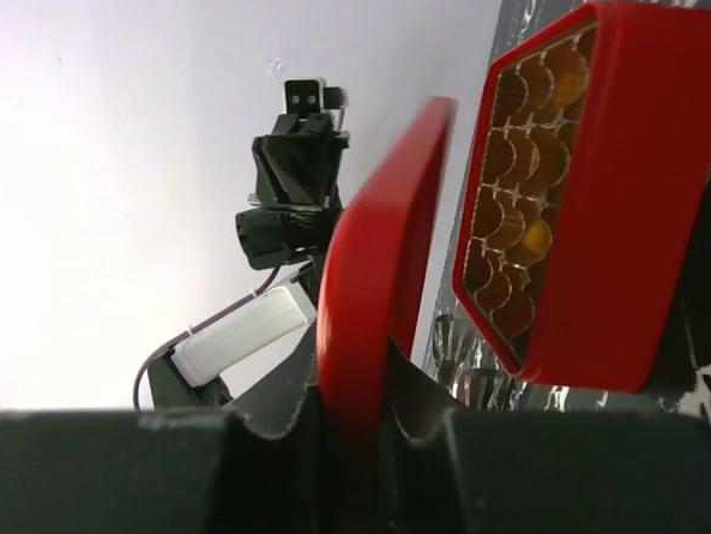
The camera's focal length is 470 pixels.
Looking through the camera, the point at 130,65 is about six hundred forty-two millimetres away.
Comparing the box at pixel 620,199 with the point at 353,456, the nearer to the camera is the point at 353,456.
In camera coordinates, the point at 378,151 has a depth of six hundred ninety millimetres.
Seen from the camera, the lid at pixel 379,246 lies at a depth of ninety-four millimetres.
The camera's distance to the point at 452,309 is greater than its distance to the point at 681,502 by five hundred ninety-seven millimetres.
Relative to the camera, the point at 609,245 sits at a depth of two hundred seven millimetres.
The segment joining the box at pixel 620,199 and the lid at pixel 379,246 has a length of one hundred fifty-five millimetres.
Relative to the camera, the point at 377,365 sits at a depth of eighty-eight millimetres.
